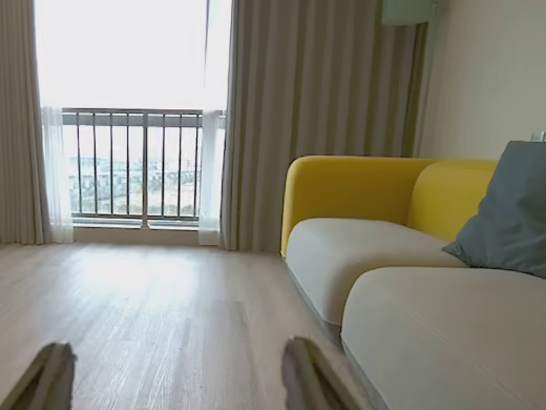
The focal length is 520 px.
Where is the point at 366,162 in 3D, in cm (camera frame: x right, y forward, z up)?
(45.0, 275.3, 20.1)

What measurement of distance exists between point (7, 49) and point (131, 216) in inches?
53.05

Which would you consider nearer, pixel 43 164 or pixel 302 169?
pixel 302 169

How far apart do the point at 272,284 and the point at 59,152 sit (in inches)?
71.72

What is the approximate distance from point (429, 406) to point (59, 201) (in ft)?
10.02

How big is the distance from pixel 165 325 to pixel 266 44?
2.14m

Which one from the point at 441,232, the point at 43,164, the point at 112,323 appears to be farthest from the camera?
the point at 43,164

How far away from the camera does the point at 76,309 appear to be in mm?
2053

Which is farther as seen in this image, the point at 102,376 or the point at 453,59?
the point at 453,59

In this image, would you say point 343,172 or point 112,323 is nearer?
point 112,323

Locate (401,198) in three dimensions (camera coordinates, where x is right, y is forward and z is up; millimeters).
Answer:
(616, 2743, 24)

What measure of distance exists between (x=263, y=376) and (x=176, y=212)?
2.27 metres

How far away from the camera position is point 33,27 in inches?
126.85

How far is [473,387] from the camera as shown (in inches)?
34.65

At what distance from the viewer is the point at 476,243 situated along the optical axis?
1.71 m

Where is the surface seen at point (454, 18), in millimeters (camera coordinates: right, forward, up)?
(956, 3171, 996)

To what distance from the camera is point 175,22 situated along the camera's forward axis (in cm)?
350.8

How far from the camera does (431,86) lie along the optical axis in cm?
344.0

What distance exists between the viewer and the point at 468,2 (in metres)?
3.02

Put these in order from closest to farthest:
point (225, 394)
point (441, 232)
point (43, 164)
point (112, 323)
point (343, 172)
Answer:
point (225, 394) → point (112, 323) → point (441, 232) → point (343, 172) → point (43, 164)

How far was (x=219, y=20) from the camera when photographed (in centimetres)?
346.6

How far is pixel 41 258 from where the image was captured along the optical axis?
300.0cm

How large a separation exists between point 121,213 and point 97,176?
0.32 m
